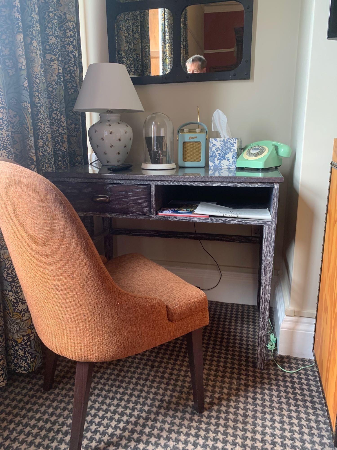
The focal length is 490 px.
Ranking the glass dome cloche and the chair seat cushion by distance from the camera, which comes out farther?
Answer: glass dome cloche
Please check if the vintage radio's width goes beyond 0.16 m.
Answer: No.
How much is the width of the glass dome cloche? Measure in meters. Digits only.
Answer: 0.12
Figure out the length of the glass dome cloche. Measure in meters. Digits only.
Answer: 0.24
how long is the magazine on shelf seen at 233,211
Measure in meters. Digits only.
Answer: 0.27
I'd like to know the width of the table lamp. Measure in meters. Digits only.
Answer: 0.27
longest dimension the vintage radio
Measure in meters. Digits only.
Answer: 0.23
